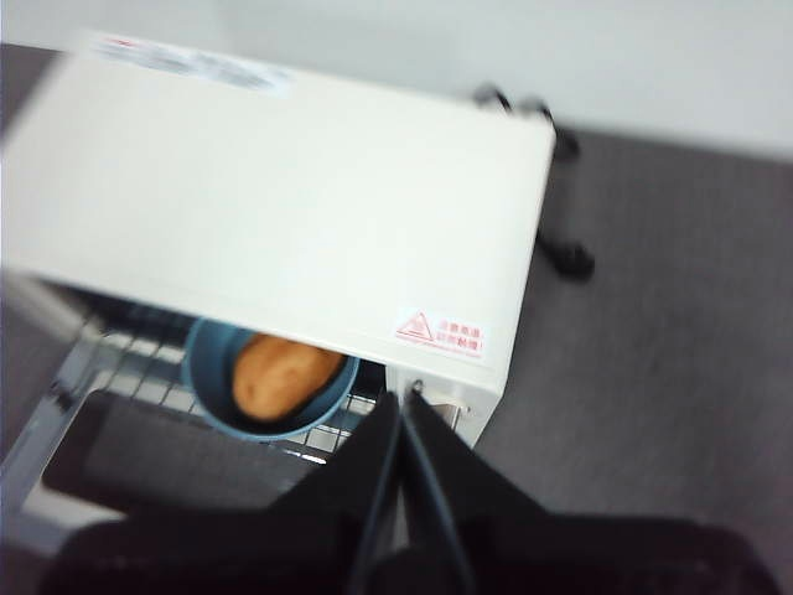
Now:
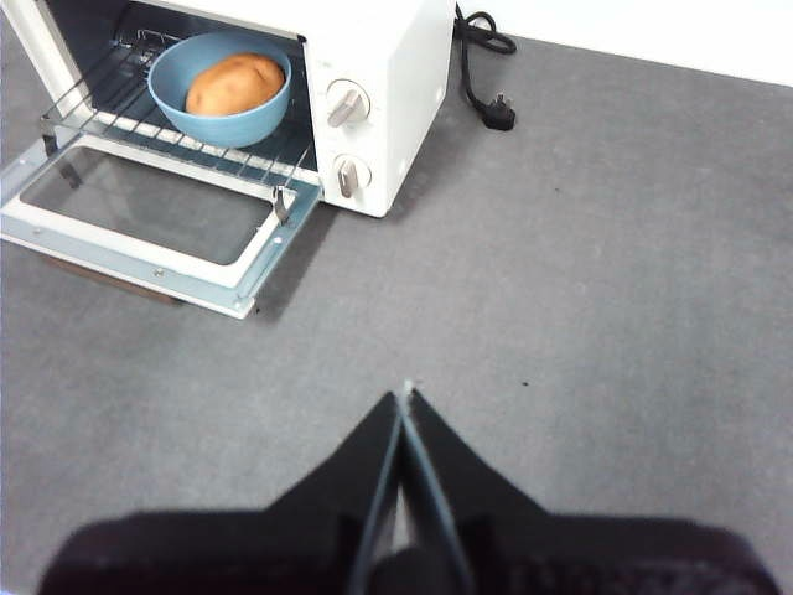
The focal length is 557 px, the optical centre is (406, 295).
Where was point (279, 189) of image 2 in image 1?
hidden
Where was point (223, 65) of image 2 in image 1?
[275, 343]
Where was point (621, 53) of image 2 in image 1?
[700, 144]
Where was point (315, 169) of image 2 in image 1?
hidden
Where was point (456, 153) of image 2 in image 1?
[531, 321]
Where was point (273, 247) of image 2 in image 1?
hidden
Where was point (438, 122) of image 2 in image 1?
hidden
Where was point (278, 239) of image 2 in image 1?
hidden
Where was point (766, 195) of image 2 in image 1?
out of view
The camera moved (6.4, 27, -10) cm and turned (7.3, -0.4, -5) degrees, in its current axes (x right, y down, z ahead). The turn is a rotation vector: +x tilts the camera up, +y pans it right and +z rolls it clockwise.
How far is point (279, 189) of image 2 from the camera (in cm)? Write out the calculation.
Match in image 1: hidden, so can't triangulate
Depth: about 50.2 cm
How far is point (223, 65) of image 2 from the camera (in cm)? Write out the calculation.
Match in image 1: (275, 343)
Lens distortion: small
With the camera's turn undone = (275, 343) rotated by (-7.3, 0.4, 5) degrees = (270, 404)
Shift in y = 404 - 65 = 339 px
Pixels from centre = 404 - 295 = 109 px
Depth = (focal length * move down - pixels from centre * move ahead) / shift = (557 * 27 - 109 * (-10)) / 339 = (15039 - (-1090)) / 339 = 16129 / 339 = 47.6 cm
